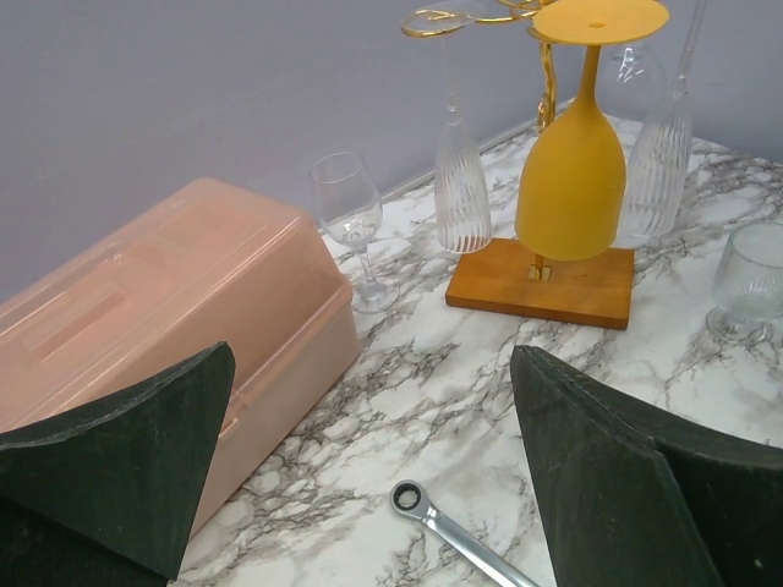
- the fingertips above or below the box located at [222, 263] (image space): below
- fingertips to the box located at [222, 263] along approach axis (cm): 20.8
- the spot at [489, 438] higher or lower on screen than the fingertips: lower
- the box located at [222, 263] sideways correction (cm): left by 14.3
